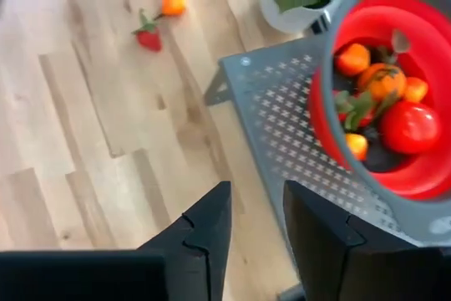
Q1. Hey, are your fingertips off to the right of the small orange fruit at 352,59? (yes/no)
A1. no

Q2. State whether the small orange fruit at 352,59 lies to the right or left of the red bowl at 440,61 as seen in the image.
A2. left

